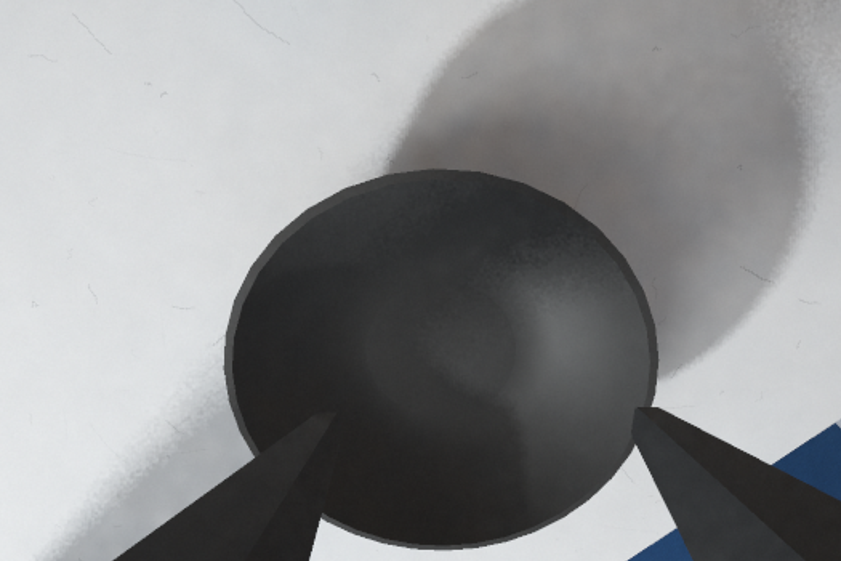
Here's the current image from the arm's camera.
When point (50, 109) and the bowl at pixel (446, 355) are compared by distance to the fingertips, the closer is the bowl.
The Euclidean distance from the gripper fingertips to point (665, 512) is 16.7 centimeters.
